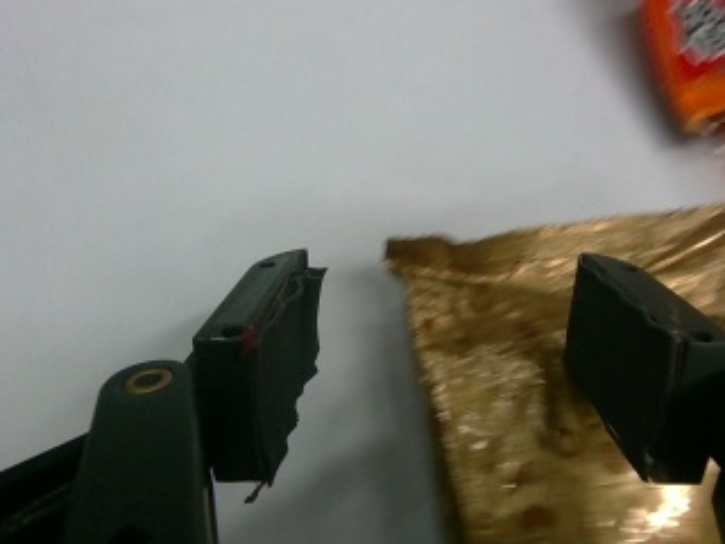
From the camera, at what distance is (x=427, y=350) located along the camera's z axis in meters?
0.110

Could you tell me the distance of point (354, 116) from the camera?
0.166 m

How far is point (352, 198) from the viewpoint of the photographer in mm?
151

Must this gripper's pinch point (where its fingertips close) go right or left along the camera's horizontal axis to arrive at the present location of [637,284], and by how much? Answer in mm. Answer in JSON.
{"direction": "right", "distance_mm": 29}

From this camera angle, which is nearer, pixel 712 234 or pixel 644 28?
pixel 712 234

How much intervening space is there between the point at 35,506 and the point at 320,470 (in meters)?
0.062

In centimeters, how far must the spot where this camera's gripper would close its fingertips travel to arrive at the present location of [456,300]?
0.5

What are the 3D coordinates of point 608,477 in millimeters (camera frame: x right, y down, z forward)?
(46, 38, 88)

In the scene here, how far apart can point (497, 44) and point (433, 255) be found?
117 millimetres

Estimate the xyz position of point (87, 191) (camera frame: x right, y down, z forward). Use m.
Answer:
(-0.080, -0.023, 0.149)

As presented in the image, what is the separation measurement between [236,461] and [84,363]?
0.235ft

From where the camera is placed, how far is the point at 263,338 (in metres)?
0.073

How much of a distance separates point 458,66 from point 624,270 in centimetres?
12.1

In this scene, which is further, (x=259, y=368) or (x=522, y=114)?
(x=522, y=114)

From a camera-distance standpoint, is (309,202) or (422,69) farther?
(422,69)

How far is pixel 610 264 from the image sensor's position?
8.8 centimetres

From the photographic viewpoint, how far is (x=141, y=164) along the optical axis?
0.154 m

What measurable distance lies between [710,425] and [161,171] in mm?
149

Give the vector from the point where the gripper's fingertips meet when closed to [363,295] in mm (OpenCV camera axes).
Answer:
(-17, -1, 23)

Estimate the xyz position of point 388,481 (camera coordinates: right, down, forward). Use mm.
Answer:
(6, 49, 114)

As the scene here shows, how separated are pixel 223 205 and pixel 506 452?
10.3 cm

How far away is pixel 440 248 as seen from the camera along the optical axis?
0.362 feet

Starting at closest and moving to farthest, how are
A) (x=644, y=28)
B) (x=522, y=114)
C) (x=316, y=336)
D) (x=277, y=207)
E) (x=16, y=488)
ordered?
(x=16, y=488) < (x=316, y=336) < (x=277, y=207) < (x=522, y=114) < (x=644, y=28)

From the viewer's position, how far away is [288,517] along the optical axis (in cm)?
11.0

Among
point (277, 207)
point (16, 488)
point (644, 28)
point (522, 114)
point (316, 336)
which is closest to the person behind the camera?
point (16, 488)

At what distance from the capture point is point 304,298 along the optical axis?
0.311ft

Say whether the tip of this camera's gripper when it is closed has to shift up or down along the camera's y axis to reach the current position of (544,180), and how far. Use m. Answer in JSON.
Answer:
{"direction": "up", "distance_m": 0.037}
